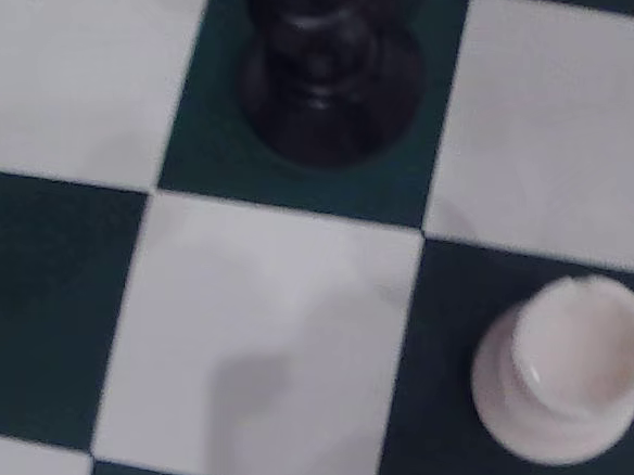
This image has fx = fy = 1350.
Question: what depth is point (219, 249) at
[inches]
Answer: 7.0 inches.

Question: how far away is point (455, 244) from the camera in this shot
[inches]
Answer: 6.9 inches.

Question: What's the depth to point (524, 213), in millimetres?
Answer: 176 millimetres.

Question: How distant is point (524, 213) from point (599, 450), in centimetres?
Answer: 3.3 centimetres.

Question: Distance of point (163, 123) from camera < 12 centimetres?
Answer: No.

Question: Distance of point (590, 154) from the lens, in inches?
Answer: 7.0 inches.

